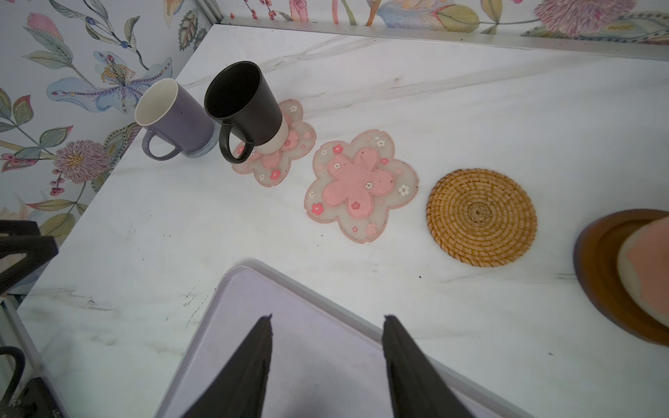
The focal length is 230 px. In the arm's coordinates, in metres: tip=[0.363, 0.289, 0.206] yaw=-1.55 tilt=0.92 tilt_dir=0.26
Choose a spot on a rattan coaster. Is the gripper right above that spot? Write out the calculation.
Rattan coaster: at (481, 217)
Going straight down, the gripper lands at: (376, 321)
Gap right in the image ≈ 0.124 m
Gap up in the image ≈ 0.099 m
Image right, in the arm's axes = (cos(yaw), sin(yaw)) = (cos(-1.55), sin(-1.55)) = (0.021, -1.000)
Image up, in the arm's axes = (-sin(yaw), cos(yaw)) = (1.000, 0.021)
Move = gap right × image right + gap up × image up = 0.124 × (0.021, -1.000) + 0.099 × (1.000, 0.021) = (0.102, -0.122) m
Goal = tip + move = (0.363, 0.289) + (0.102, -0.122) = (0.465, 0.167) m
Distance to move = √(0.102² + (-0.122)²) = 0.159 m
Lined up (within 0.02 m)? 0.159 ≥ 0.02, so no
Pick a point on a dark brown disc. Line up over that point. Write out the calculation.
Dark brown disc: at (601, 275)
Going straight down, the gripper lands at: (376, 321)
Gap right in the image ≈ 0.204 m
Gap up in the image ≈ 0.038 m
Image right, in the arm's axes = (cos(yaw), sin(yaw)) = (cos(-1.55), sin(-1.55)) = (0.021, -1.000)
Image up, in the arm's axes = (-sin(yaw), cos(yaw)) = (1.000, 0.021)
Move = gap right × image right + gap up × image up = 0.204 × (0.021, -1.000) + 0.038 × (1.000, 0.021) = (0.042, -0.203) m
Goal = tip + move = (0.363, 0.289) + (0.042, -0.203) = (0.405, 0.086) m
Distance to move = √(0.042² + (-0.203)²) = 0.207 m
Lined up before moving (within 0.02 m)? 0.207 ≥ 0.02, so no
